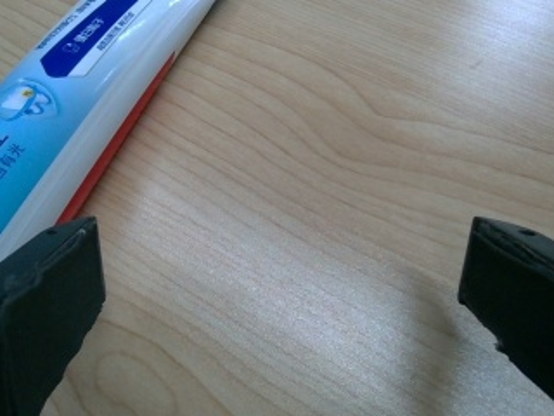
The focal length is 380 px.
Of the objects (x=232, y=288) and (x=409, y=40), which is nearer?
(x=232, y=288)

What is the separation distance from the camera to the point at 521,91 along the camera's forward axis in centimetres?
15.3

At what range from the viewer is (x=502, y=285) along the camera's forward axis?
0.079 meters

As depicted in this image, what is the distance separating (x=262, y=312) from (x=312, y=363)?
19 mm

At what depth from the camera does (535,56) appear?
0.162m

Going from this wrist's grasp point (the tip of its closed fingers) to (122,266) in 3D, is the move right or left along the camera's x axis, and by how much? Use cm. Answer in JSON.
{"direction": "left", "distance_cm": 4.7}

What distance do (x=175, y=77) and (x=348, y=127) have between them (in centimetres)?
7.3

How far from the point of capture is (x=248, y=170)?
13.1 cm

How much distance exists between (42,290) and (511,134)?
153mm

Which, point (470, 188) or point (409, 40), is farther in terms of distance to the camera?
point (409, 40)

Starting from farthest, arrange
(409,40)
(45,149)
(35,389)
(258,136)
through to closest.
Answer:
(409,40), (258,136), (45,149), (35,389)

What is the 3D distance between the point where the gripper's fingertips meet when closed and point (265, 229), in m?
0.008

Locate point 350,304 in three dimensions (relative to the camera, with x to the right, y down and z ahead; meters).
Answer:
(0.021, 0.027, 0.109)

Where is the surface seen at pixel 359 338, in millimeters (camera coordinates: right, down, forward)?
(22, 36, 105)

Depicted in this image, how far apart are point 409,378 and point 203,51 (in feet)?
0.470

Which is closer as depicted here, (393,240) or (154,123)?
(393,240)

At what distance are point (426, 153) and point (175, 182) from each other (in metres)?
0.088

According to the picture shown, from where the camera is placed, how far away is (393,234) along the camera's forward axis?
121 mm

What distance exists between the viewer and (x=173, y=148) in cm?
13.4

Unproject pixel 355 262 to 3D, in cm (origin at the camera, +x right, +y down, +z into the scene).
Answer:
(2.3, 1.6, 11.6)

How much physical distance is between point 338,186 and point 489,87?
0.077 m

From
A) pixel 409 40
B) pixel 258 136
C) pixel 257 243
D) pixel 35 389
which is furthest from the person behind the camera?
pixel 409 40

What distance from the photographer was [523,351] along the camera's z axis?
76 millimetres

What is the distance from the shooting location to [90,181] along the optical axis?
113mm

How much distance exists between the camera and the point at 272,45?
0.163m

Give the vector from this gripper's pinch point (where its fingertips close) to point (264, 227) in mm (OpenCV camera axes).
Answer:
(-4, 0, 7)

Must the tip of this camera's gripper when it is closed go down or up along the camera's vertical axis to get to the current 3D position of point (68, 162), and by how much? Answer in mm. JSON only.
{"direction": "up", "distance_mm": 19}
